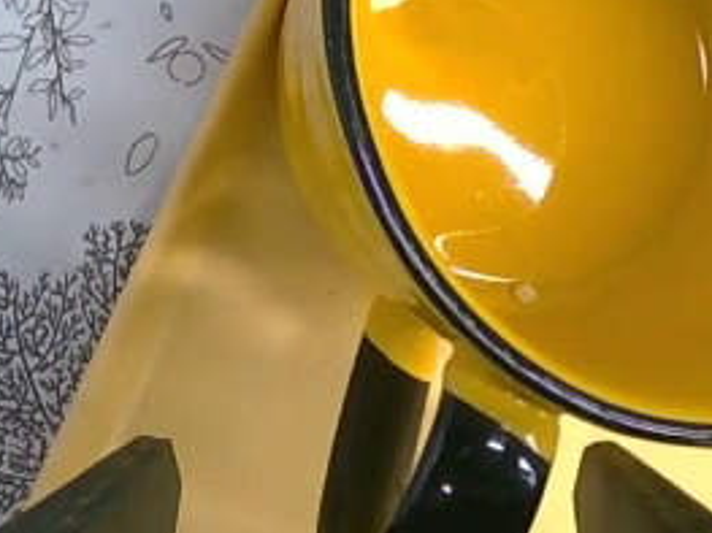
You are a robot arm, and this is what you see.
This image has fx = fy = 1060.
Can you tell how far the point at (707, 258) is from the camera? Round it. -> 6 inches.
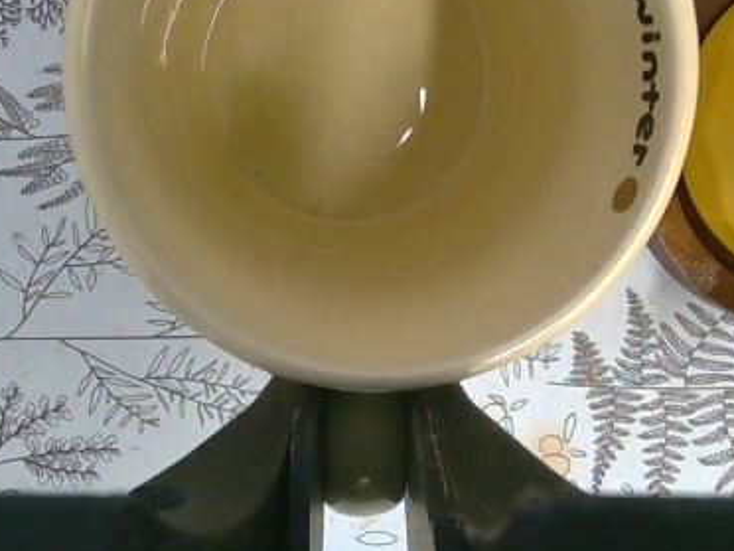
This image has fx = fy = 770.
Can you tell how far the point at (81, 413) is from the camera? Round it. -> 8 inches.
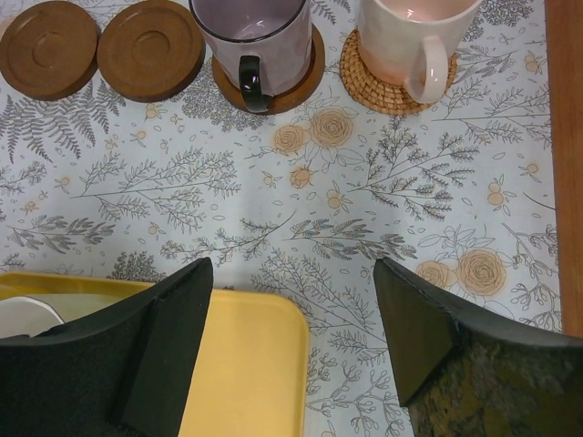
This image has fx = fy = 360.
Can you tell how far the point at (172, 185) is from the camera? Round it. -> 13 inches.
